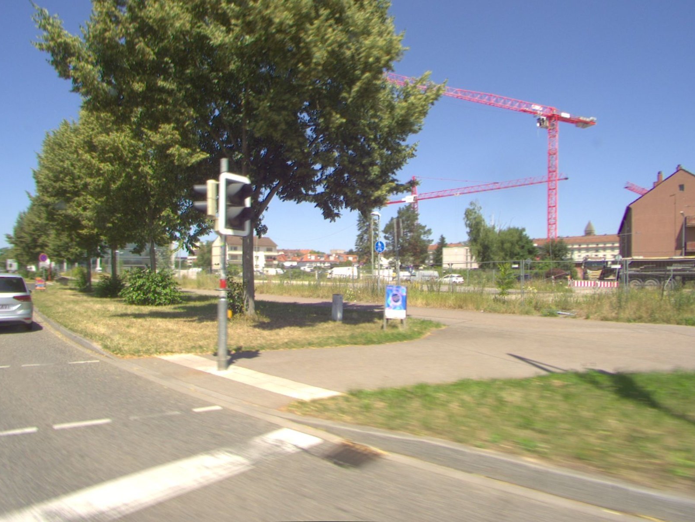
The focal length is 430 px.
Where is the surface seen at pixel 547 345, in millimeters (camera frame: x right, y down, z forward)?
(4525, 1834, 9902)

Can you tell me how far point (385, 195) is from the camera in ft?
44.0

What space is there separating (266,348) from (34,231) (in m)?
74.9

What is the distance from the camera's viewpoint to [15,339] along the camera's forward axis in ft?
33.8

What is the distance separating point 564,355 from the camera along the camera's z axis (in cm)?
865

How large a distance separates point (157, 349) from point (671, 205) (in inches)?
2380

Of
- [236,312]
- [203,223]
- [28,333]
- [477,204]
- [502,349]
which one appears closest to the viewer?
[203,223]

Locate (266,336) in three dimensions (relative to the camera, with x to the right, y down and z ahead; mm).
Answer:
(-2111, 1855, 10885)

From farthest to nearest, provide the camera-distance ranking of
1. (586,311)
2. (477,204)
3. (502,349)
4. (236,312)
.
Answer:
(477,204) → (586,311) → (236,312) → (502,349)

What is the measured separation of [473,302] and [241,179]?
10.6 m

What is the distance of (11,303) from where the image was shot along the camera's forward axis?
35.6ft

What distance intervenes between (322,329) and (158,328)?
4.62m

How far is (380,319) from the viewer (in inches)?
563

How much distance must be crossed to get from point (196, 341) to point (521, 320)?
10.3 metres

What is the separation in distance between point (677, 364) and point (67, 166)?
29.9 m

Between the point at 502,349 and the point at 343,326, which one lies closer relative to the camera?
the point at 502,349

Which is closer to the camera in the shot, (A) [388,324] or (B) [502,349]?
(B) [502,349]

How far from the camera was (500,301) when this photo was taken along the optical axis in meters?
18.6

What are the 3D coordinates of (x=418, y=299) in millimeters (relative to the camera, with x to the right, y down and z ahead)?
(3293, 1732, 19930)

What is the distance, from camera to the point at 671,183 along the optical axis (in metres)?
52.0

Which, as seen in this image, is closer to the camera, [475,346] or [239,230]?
[475,346]

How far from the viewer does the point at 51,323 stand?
14.0m

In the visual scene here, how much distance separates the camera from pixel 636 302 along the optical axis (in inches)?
552
